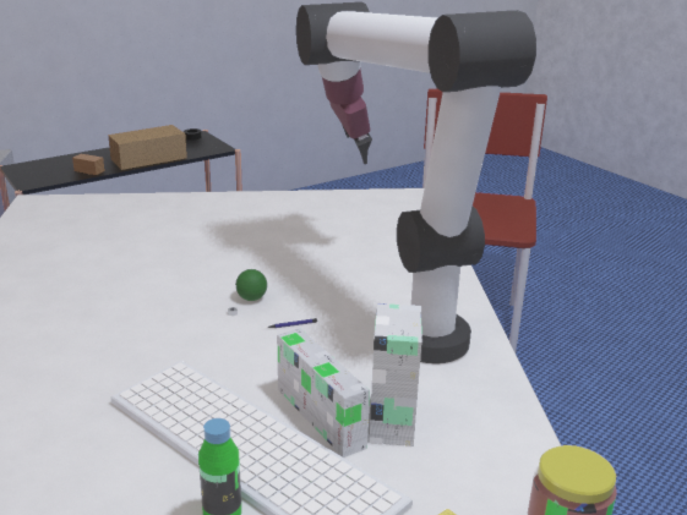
quick q: the jar at (568, 508) under 350 millimetres from the cam? No
What's the depth to the ball at (251, 284)? 1358 millimetres
distance camera the bottle at (219, 475) 877 millimetres
Give me the depth of the keyboard at (270, 461). 989 millimetres
Checking: how far is the surface at (416, 257) from my camera right now? 1158 millimetres
What depth would a depth sensor at the camera report for the surface at (321, 414)? 1049 millimetres
Please report the distance between the lens and the surface at (379, 410). 1030 millimetres
is the surface at (376, 491) further away than 1700 millimetres from cam No
